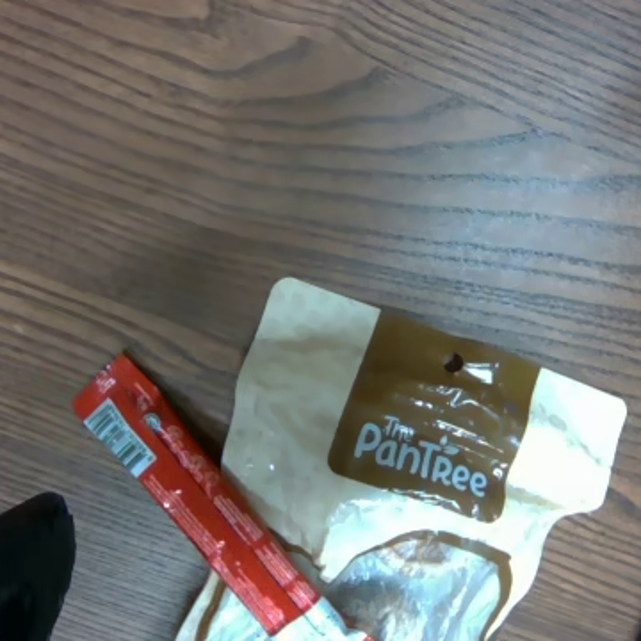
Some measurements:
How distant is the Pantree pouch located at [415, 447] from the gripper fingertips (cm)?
about 12.7 centimetres
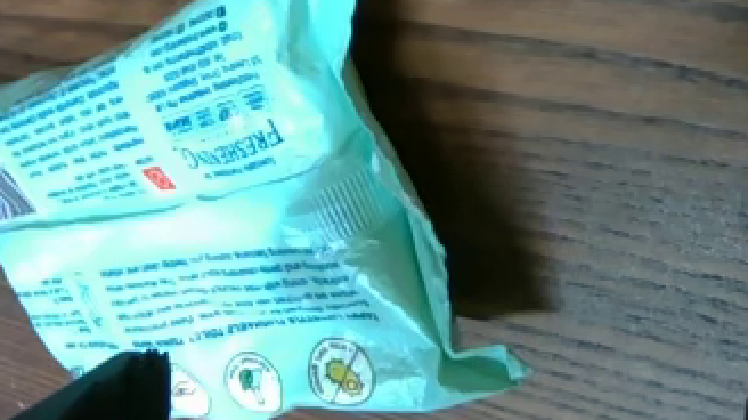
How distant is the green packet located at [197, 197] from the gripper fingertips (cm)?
about 5.5 centimetres
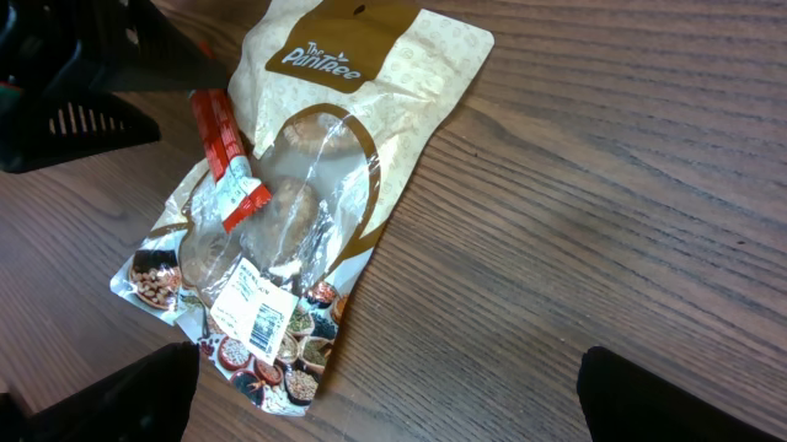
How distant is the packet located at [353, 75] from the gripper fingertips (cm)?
about 15.4 centimetres
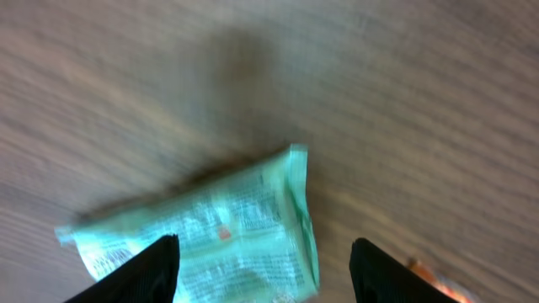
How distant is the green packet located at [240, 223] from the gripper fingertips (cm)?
about 4.3 centimetres
